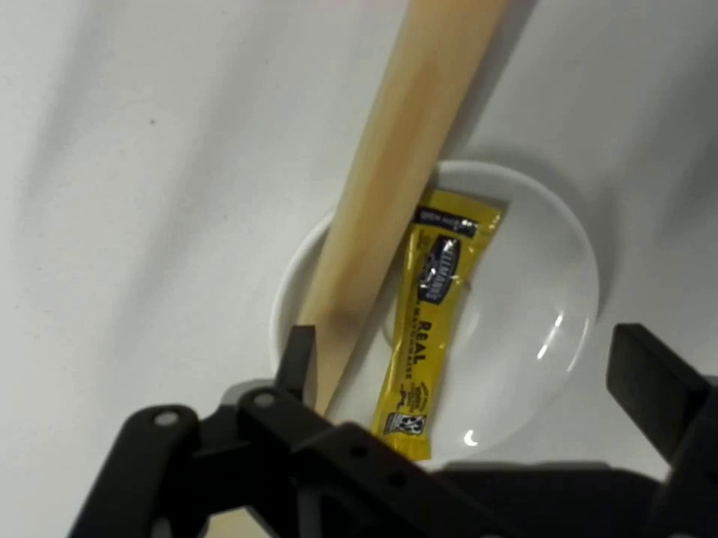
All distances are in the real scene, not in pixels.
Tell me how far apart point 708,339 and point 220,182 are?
0.22 metres

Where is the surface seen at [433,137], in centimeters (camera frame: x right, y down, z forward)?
(2.1, -3.8, 15.7)

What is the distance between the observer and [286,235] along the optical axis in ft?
0.63

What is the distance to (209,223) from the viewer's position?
185 millimetres

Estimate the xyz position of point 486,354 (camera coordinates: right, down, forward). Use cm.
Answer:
(5.2, 3.5, 22.2)

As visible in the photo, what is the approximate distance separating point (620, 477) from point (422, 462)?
15.2 centimetres

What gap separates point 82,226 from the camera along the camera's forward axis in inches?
7.01

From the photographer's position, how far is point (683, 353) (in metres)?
0.25

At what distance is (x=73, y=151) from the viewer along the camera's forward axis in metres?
0.17

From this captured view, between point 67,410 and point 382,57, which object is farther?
point 67,410

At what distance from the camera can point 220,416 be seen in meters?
0.12

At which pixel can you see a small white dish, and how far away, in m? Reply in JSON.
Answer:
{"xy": [528, 284], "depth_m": 0.211}

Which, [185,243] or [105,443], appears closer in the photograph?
[185,243]

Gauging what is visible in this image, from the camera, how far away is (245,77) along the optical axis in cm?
16.9

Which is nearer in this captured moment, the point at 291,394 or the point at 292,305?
the point at 291,394

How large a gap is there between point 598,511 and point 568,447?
7.31 inches

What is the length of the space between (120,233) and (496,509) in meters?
0.15

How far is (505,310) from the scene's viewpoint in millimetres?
215
